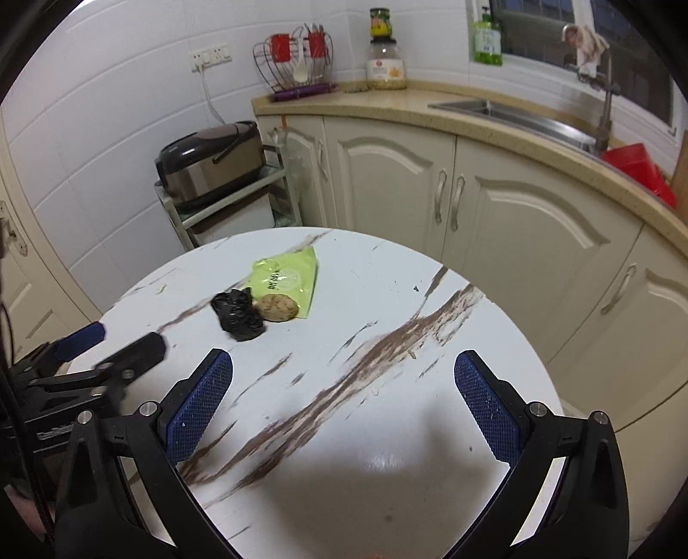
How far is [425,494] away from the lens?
0.398 feet

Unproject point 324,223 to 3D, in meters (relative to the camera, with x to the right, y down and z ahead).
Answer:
(-0.065, -0.209, 1.025)

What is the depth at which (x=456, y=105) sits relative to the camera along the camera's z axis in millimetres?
555

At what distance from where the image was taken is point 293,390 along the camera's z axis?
188mm

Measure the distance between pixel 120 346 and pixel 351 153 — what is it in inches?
27.58

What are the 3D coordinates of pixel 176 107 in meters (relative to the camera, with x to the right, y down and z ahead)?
(-0.599, -0.616, 0.680)

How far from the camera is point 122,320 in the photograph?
25.8cm

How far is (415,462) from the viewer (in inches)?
5.48

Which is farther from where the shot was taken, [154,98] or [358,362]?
[154,98]

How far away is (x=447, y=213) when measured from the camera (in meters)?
0.581

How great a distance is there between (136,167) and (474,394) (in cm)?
108.8

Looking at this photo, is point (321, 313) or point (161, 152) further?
point (161, 152)

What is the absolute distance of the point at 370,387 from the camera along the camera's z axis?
18.4cm

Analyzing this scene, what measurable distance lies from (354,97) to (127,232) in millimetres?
954

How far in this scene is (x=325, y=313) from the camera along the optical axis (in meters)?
0.239

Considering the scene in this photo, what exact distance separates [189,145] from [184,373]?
0.675 m

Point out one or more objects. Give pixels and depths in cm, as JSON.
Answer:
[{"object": "lumpy beige chunk", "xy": [280, 307], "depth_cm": 22.8}, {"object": "table stand cream cabinets", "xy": [473, 202], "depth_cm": 50.8}]

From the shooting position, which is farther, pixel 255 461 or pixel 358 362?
pixel 358 362
